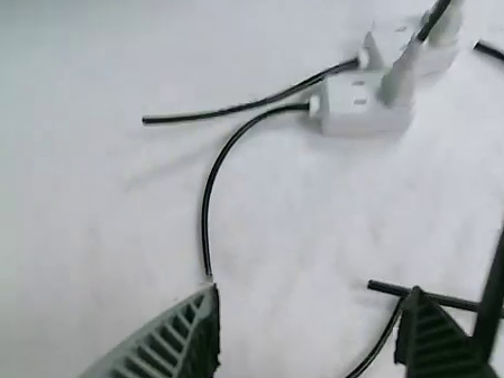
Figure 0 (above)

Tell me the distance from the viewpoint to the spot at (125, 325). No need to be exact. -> About 24 centimeters
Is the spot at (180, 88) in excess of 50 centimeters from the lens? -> No
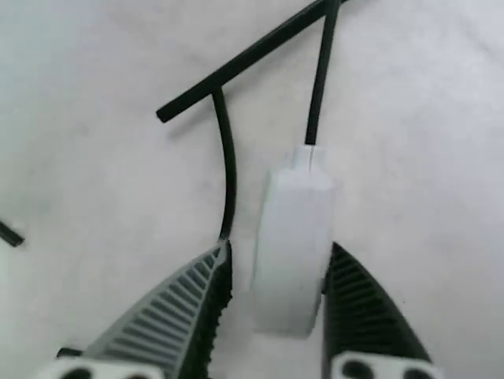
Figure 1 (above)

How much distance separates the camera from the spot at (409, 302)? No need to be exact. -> About 13 centimeters
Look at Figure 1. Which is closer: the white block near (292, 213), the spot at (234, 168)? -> The white block near (292, 213)
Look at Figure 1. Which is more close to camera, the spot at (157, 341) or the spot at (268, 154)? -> The spot at (157, 341)
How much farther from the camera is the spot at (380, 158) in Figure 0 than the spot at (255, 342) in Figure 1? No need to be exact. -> 14 centimeters
